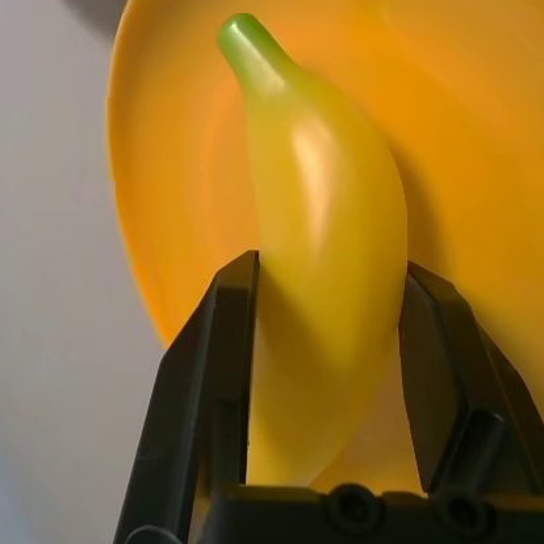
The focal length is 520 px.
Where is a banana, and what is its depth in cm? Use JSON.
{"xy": [326, 179], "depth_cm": 10.1}
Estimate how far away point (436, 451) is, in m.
0.09
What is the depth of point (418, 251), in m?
0.14
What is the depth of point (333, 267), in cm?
10.3
